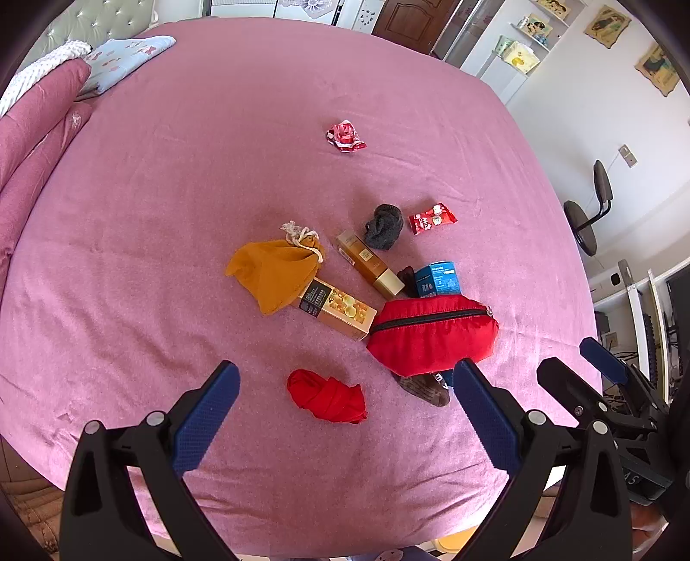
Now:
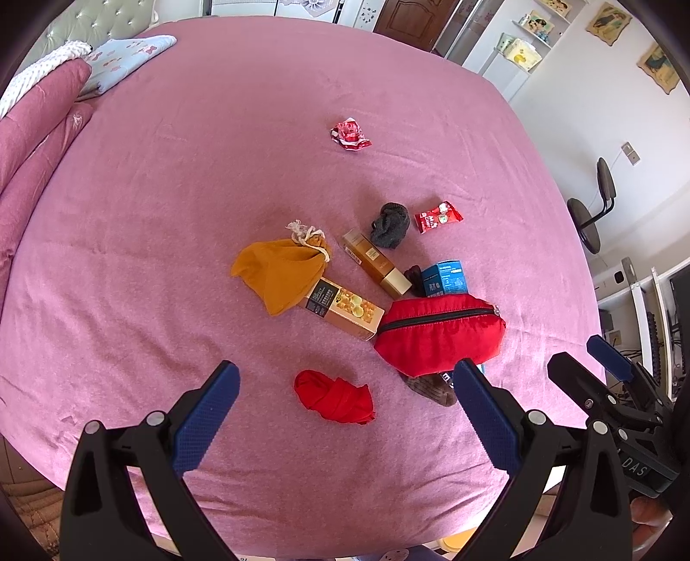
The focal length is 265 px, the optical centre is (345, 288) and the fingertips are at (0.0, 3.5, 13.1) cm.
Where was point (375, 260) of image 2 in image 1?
[369, 261]
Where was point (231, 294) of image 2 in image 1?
[225, 294]
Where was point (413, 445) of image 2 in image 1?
[406, 444]
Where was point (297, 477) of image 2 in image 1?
[290, 475]
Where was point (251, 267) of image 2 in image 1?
[245, 267]
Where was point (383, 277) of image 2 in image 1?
[376, 277]
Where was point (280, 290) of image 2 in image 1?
[274, 290]
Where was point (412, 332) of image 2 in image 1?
[404, 333]
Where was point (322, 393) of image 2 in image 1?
[315, 392]
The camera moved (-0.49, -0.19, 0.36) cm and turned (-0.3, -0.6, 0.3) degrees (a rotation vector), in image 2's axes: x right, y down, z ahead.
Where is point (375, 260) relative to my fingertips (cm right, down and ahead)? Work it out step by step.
Same point in image 1: (369, 261)
Lens distortion: small
Corrected for the turn = (369, 261) rotated by (0.3, 0.6, -0.3) degrees = (372, 259)
Disparity in x = 372 - 375 = -3 px, too small to triangulate
Depth by eye ≈ 35.8 cm
Right of the camera = (x - centre x) · depth / focal length = (375 - 345) · 35.8 / 265 = 4.1 cm
Down from the camera = (y - centre y) · depth / focal length = (260 - 288) · 35.8 / 265 = -3.8 cm
Offset = (right, down, depth) - fingertips = (4.1, -3.8, 35.8) - (0.0, 3.5, 13.1) = (4.1, -7.3, 22.7) cm
If I closed now, would that point be between the fingertips? no
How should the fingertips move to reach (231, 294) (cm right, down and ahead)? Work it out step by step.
Same point in image 1: (225, 294)
Lens distortion: small
Corrected for the turn = (225, 294) rotated by (0.3, 0.6, -0.3) degrees = (228, 293)
Disparity in x = 228 - 231 = -3 px, too small to triangulate
Depth by eye ≈ 32.3 cm
Right of the camera ≈ -14.9 cm
Down from the camera ≈ 0.8 cm
Offset = (right, down, depth) - fingertips = (-14.9, 0.8, 32.3) - (0.0, 3.5, 13.1) = (-14.9, -2.7, 19.2) cm
If I closed now, would that point be between the fingertips? no
